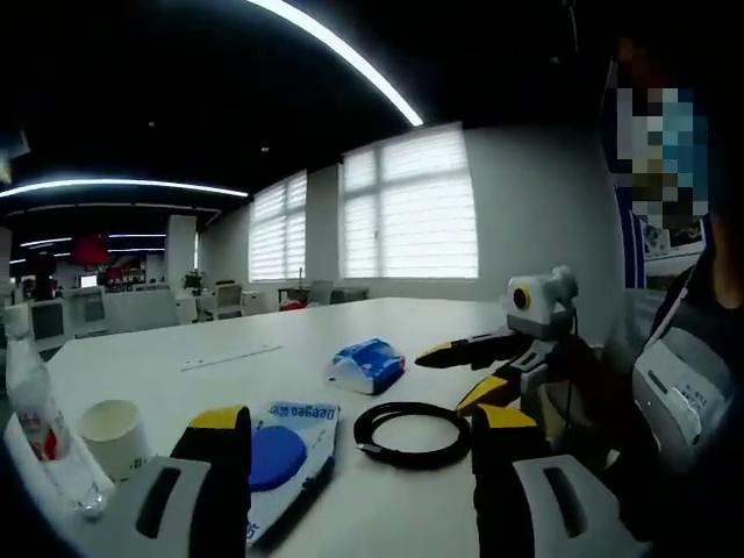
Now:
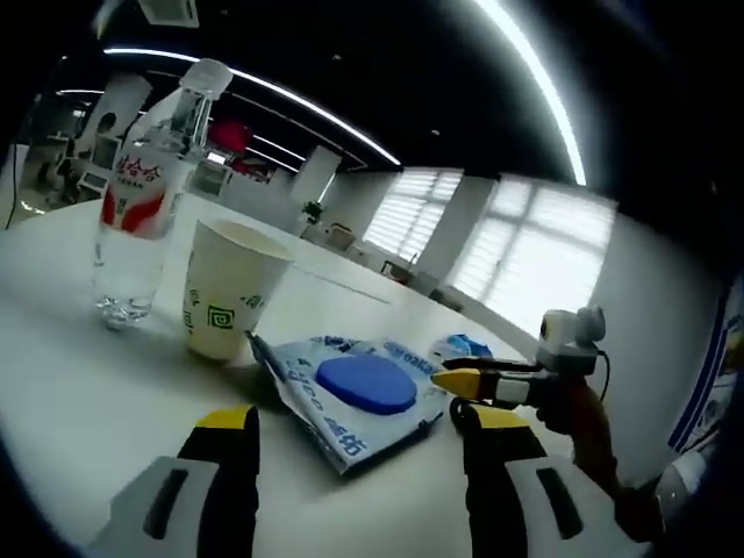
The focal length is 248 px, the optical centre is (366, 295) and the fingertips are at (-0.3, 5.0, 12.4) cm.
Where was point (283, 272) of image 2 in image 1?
[142, 432]
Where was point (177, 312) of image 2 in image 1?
[111, 485]
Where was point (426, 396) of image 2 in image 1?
[316, 445]
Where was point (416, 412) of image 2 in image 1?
[306, 468]
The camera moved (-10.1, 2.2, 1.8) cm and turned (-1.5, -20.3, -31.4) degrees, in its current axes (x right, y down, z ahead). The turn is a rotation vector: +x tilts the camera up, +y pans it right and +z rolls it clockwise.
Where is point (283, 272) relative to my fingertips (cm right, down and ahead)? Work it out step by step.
In image 1: (142, 432)
Lens distortion: too large to triangulate
Depth ~ 14.6 cm
Right of the camera ~ -5.1 cm
Down from the camera ~ -1.4 cm
From the fingertips = (right, down, depth) - fingertips = (-5.1, -1.4, 14.6) - (-0.3, 5.0, 12.4) = (-4.8, -6.4, 2.2) cm
Would the fingertips close on that exact spot? no
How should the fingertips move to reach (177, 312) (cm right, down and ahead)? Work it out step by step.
In image 1: (111, 485)
Lens distortion: too large to triangulate
Depth ~ 16.0 cm
Right of the camera ~ -15.6 cm
Down from the camera ~ 1.3 cm
From the fingertips = (right, down, depth) - fingertips = (-15.6, 1.3, 16.0) - (-0.3, 5.0, 12.4) = (-15.3, -3.7, 3.6) cm
Would the fingertips close on that exact spot? no
